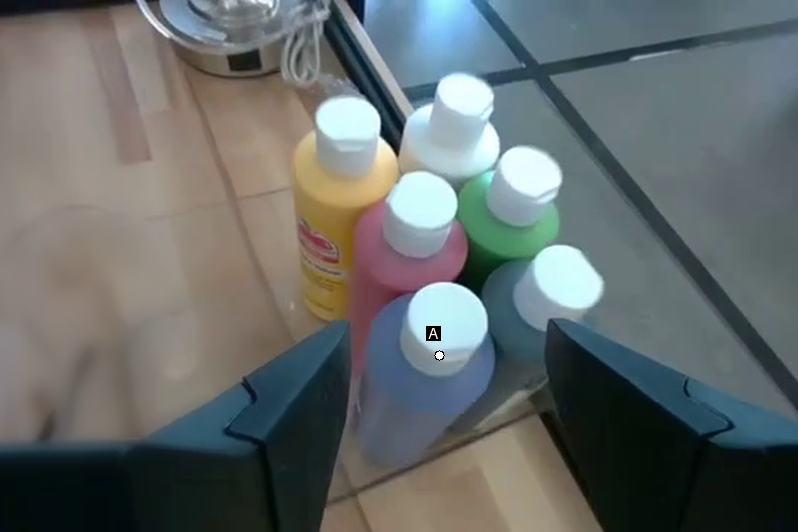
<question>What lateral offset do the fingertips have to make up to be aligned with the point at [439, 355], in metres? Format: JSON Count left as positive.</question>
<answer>{"left_m": 0.002}</answer>
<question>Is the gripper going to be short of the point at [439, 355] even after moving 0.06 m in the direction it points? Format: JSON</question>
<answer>{"estimate": false}</answer>
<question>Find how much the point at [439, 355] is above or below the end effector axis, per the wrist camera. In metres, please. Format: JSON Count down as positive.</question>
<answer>{"down_m": 0.027}</answer>
